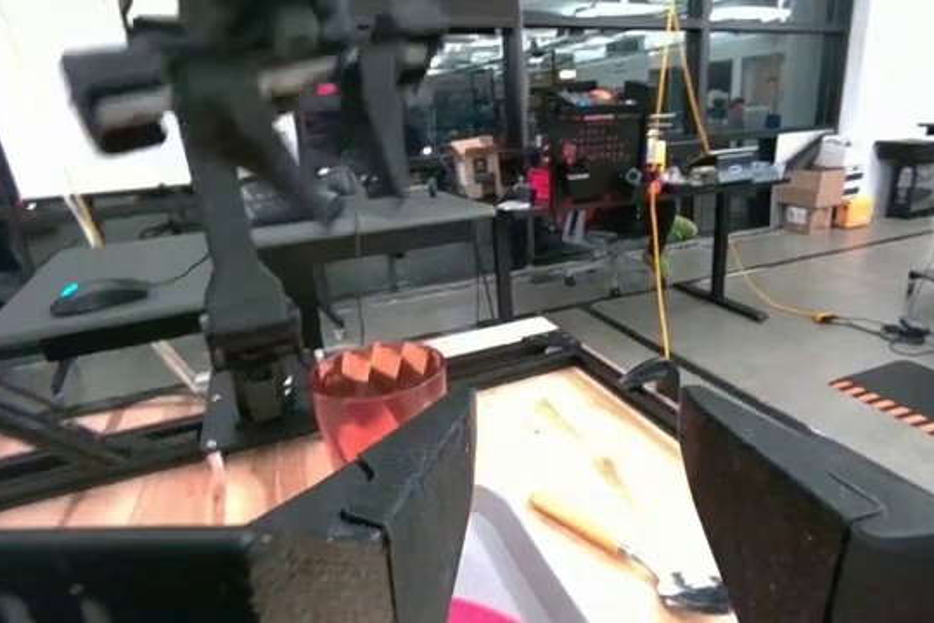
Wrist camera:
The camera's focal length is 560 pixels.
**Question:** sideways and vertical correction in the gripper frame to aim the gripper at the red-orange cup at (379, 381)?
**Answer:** The gripper should go 4.7 inches left and 5.2 inches down.

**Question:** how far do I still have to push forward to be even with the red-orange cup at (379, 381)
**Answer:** About 10.3 inches along the axis.

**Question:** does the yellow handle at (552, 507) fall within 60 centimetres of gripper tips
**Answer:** Yes.

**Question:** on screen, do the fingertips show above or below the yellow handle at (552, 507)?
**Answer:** The fingertips appear above the yellow handle at (552, 507) in the photo.

